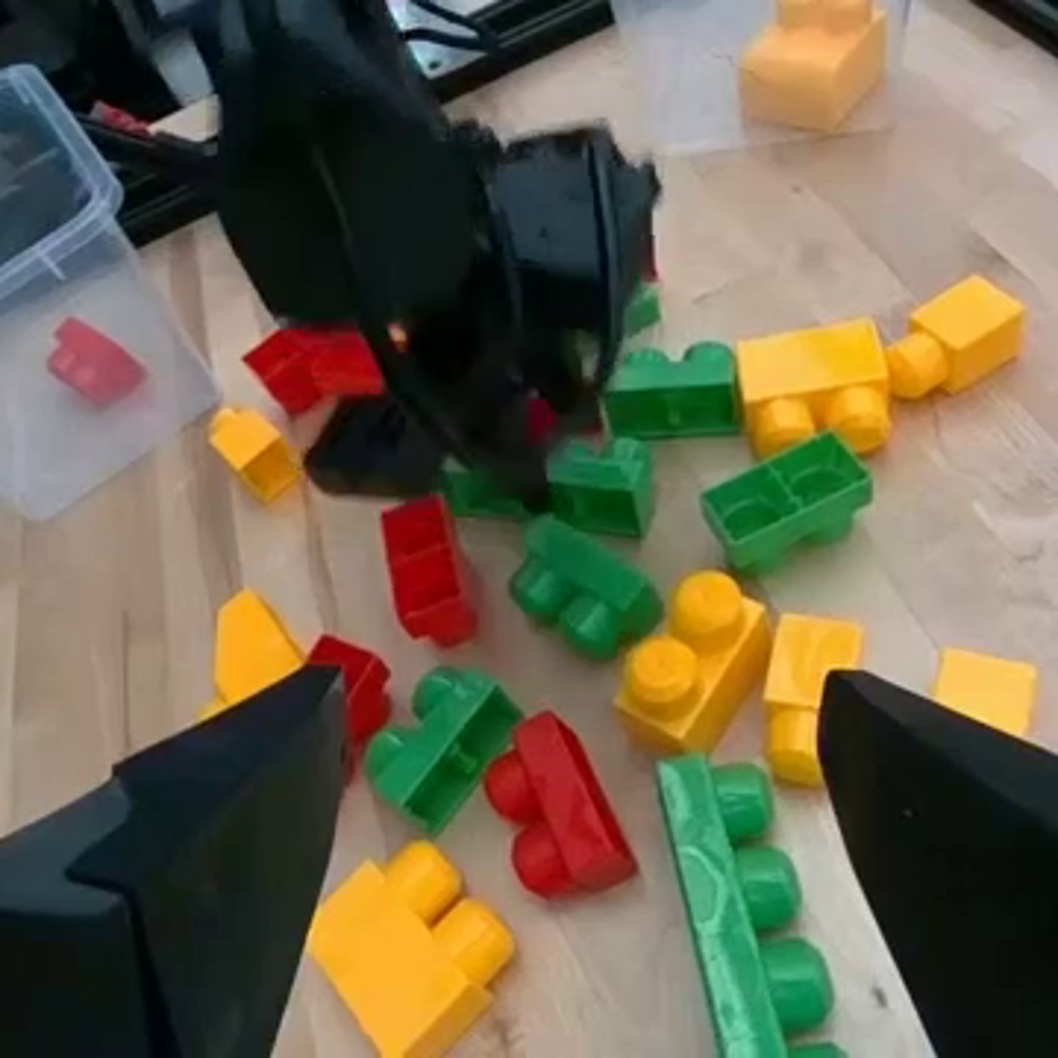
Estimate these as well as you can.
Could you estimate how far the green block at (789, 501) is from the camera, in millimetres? 388 millimetres.
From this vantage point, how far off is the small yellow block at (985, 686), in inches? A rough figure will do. 13 inches.
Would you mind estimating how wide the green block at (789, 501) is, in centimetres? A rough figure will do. 4 centimetres.
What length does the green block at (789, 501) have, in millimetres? 65 millimetres.
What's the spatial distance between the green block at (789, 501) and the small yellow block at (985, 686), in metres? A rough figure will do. 0.10 metres.
